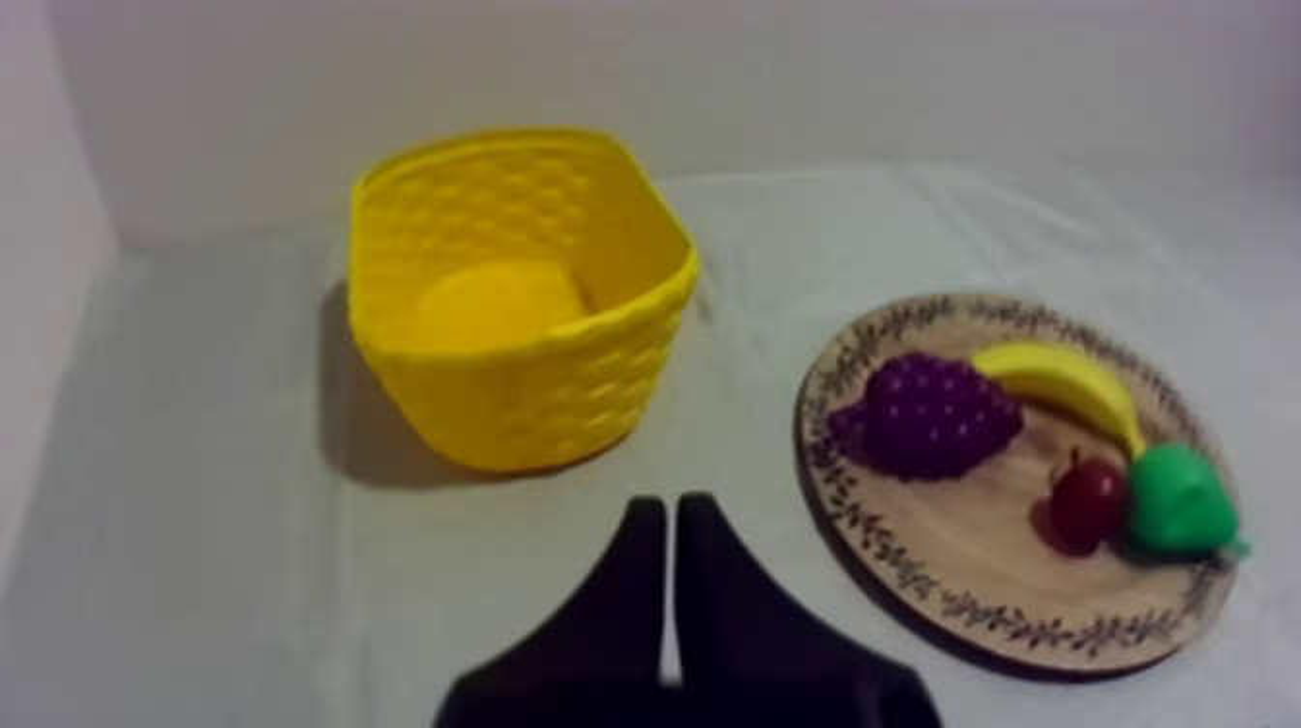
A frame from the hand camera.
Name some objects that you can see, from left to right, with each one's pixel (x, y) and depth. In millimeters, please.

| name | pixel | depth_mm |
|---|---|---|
| yellow basket | [575, 198] | 549 |
| purple toy grapes | [920, 417] | 410 |
| round patterned plate | [968, 556] | 393 |
| yellow toy banana | [1071, 380] | 460 |
| red toy cherry | [1089, 504] | 374 |
| green toy pepper | [1179, 506] | 355 |

